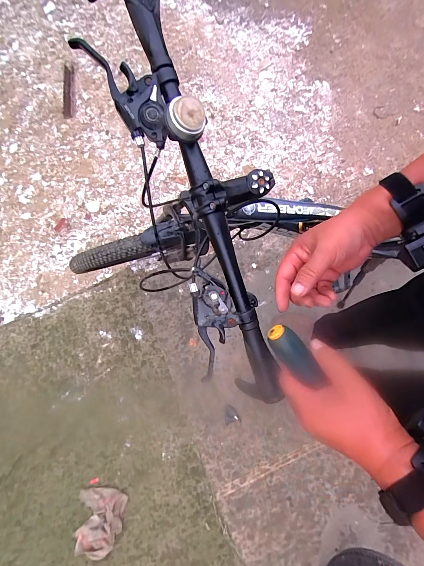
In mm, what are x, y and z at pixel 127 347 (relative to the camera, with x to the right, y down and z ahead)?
(-325, 248, 1068)

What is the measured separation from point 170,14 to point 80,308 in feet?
5.125

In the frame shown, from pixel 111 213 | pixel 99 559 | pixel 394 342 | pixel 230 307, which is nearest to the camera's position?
pixel 230 307

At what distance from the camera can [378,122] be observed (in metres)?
1.309

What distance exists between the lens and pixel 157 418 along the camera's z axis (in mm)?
995

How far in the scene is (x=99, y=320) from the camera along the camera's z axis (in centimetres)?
108.8

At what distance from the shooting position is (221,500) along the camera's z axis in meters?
0.934

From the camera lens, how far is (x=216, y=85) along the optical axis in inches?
53.28

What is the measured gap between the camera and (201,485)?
944 mm

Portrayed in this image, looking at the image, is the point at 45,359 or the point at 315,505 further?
the point at 45,359

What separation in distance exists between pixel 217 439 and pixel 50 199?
120.7 cm

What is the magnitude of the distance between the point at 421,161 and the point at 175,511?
1139mm

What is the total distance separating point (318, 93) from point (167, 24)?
0.836 metres

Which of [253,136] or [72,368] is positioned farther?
[253,136]

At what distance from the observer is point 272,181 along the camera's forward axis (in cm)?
38.2

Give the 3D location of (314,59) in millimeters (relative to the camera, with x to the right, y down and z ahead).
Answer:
(512, -1111, 1387)

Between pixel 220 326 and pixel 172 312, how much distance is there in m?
0.746

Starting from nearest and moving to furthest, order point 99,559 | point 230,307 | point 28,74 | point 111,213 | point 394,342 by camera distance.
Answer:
1. point 230,307
2. point 394,342
3. point 99,559
4. point 111,213
5. point 28,74

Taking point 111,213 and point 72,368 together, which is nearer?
point 72,368

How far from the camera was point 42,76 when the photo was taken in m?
1.384

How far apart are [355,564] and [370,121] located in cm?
166.2

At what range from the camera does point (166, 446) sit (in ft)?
3.197

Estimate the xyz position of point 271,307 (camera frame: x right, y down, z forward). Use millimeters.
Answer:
(235, 95, 1099)
